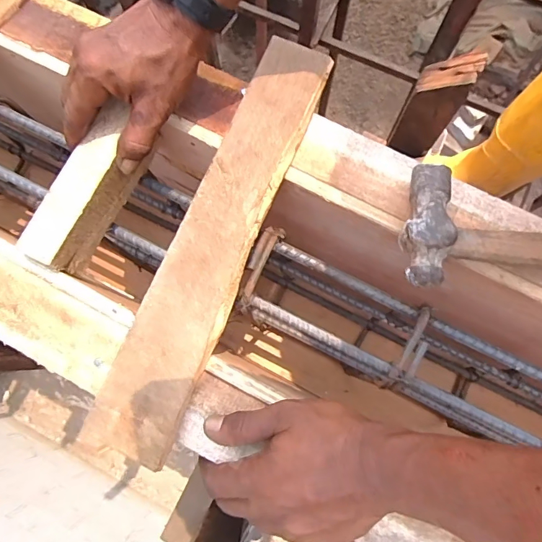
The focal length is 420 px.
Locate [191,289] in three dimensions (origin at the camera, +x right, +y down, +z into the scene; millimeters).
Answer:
(-60, 14, 321)

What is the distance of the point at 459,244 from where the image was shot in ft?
1.039

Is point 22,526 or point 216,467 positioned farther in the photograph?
point 22,526

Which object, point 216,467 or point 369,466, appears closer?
point 369,466

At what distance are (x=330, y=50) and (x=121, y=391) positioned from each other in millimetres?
2214

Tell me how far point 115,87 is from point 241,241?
0.477 ft

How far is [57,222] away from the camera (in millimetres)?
341

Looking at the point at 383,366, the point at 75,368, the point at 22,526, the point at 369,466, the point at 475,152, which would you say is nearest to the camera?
the point at 369,466

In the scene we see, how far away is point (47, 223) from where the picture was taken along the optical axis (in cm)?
34.2

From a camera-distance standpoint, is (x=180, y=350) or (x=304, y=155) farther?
(x=304, y=155)

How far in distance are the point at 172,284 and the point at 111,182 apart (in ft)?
0.359

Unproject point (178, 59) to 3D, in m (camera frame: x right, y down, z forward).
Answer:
(-0.067, -0.154, 0.307)

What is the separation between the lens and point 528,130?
0.492 m

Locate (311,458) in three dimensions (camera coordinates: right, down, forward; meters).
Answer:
(0.026, 0.121, 0.272)

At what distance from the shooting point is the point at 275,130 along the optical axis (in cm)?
34.8

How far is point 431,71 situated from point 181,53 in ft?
1.254

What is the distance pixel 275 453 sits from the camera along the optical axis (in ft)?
0.924

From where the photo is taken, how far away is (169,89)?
1.040ft

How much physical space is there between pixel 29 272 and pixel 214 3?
25.3cm

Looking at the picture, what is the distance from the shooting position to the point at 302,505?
10.75 inches

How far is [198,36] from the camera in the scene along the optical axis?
303 mm

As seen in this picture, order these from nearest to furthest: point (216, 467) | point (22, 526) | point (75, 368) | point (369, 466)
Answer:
point (369, 466) < point (216, 467) < point (75, 368) < point (22, 526)

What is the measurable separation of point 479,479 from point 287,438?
118 millimetres
